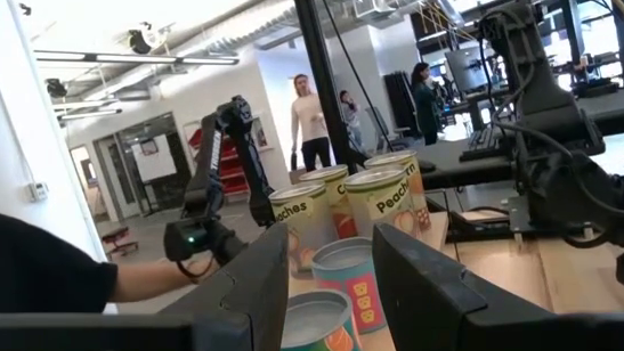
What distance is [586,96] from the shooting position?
4.230 feet

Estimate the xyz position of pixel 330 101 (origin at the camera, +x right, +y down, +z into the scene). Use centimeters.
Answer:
(4.1, -16.6, 83.1)

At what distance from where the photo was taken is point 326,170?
51.1 cm

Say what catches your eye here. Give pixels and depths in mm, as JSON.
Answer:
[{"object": "cans", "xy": [378, 198], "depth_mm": 369}]

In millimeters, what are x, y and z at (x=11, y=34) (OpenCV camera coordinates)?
(-2138, -1004, 2520)

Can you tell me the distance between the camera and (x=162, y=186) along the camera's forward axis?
17.229 feet

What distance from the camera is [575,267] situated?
1.861 ft

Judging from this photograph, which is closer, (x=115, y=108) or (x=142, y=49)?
(x=142, y=49)

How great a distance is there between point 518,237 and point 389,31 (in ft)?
16.954

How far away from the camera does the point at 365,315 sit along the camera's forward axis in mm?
286

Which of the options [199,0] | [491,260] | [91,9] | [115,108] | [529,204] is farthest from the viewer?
[115,108]

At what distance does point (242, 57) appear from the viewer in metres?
5.274

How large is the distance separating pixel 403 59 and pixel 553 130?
5.240 m

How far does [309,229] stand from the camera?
405mm

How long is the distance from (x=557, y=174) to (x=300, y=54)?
18.014 feet

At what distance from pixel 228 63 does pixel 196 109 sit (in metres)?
0.819

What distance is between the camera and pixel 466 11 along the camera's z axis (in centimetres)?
512.7

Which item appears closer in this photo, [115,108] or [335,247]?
[335,247]
